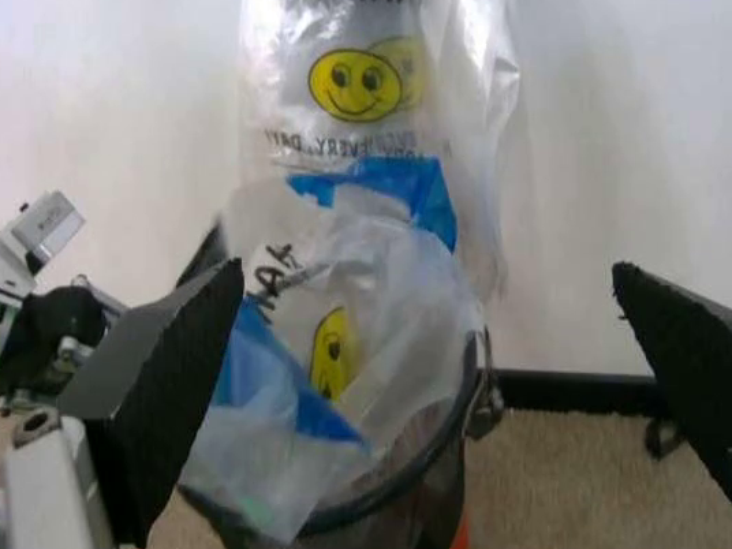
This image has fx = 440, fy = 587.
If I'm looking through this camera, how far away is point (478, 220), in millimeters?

422

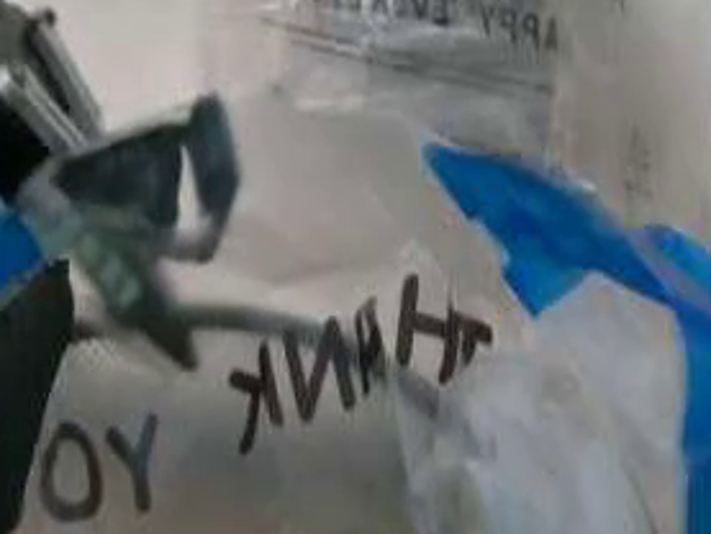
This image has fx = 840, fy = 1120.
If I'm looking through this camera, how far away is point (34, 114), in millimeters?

284

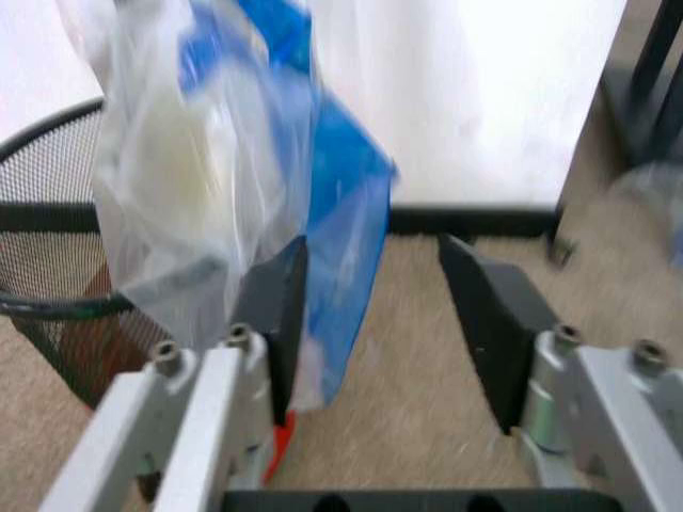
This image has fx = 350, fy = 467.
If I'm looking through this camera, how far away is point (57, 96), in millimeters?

519

